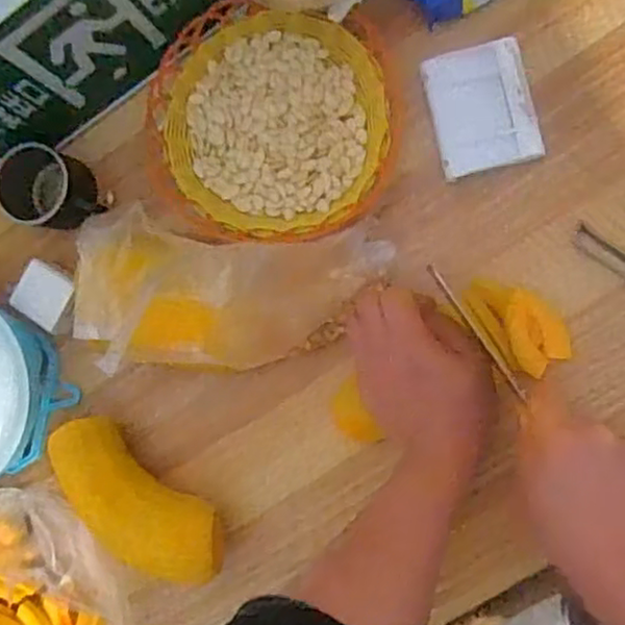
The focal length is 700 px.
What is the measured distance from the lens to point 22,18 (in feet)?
1.72

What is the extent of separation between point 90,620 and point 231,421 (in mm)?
215

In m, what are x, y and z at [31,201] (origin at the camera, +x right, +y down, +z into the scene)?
(-0.255, -0.101, 0.645)

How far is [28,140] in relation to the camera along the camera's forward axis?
0.63 m

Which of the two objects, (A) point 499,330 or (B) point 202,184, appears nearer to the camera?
(A) point 499,330

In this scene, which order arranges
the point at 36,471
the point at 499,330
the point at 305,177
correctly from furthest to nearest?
1. the point at 36,471
2. the point at 305,177
3. the point at 499,330

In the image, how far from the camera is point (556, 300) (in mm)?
547

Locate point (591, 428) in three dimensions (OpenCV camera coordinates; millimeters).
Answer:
(179, 75, 444)

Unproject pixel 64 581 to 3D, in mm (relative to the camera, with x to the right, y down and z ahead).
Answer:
(-205, 223, 592)

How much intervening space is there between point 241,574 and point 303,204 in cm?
32.3

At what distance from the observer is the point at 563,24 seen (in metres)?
0.55

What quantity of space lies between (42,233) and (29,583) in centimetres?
31.6

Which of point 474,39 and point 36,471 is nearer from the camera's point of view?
point 474,39

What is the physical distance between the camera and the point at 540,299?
1.786 feet

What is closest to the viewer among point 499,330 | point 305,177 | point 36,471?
point 499,330

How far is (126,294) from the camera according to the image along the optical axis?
50.1 cm

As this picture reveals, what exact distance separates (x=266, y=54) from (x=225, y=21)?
44 millimetres

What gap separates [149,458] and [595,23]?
1.720 feet

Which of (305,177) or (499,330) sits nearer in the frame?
(499,330)

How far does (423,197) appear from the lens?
568 millimetres

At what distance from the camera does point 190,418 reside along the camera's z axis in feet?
2.07

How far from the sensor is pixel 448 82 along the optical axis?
21.90 inches

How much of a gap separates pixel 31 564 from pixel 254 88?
17.62 inches
